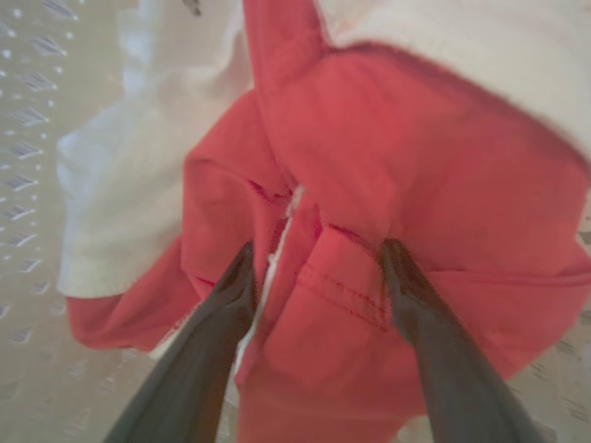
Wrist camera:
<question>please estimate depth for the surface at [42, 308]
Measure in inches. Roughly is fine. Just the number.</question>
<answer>5</answer>
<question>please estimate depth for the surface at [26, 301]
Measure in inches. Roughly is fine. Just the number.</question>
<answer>5</answer>
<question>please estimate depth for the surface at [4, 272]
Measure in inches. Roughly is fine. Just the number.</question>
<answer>5</answer>
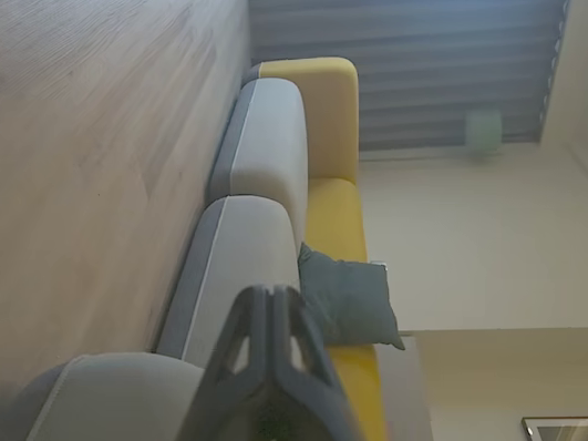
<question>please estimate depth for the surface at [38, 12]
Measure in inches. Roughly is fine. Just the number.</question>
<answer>36</answer>
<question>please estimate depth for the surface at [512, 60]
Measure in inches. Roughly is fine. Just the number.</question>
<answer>135</answer>
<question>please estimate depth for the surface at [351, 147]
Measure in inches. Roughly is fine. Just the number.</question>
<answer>118</answer>
